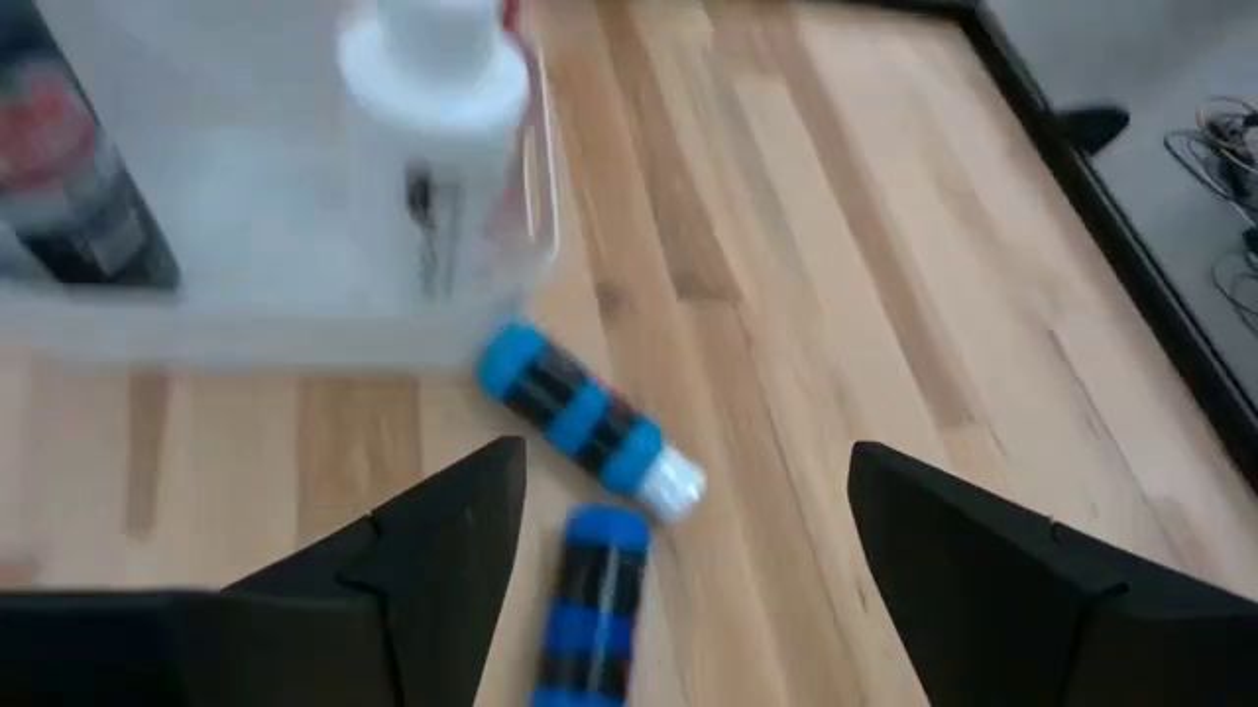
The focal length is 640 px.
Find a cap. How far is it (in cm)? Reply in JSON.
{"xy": [675, 482], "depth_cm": 25.5}
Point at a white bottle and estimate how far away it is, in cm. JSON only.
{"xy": [435, 71], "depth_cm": 15.9}
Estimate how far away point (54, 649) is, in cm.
3.5
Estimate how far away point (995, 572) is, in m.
0.070
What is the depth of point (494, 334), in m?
0.261
